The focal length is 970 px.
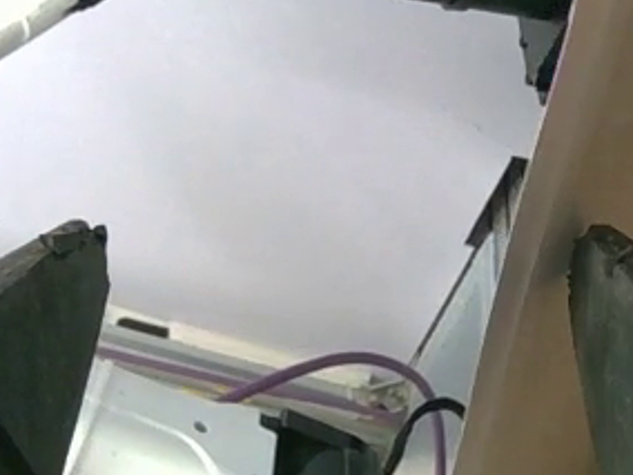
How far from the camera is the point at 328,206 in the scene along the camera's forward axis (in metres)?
0.729

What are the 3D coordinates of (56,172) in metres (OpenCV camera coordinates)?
(-0.195, -0.050, 0.744)

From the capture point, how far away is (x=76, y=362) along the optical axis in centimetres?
13.8

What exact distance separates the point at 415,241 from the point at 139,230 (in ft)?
0.710

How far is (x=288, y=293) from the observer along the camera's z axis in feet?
2.619

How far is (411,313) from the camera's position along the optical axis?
797 millimetres

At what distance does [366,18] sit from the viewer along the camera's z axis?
618 millimetres

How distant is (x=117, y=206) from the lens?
0.757m

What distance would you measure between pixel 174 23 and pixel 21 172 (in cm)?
19.3

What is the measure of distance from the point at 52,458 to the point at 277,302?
0.677 m

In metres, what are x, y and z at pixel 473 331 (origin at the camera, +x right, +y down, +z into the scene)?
(0.113, 0.065, 0.692)

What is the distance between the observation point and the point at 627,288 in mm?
114

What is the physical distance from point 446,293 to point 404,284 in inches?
1.37

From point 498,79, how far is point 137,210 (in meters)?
0.299

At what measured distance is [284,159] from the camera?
70.6 centimetres

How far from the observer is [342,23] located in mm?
622

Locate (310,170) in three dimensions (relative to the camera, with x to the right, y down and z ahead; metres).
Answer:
(-0.003, -0.050, 0.709)

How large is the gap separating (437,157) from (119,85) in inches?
9.06
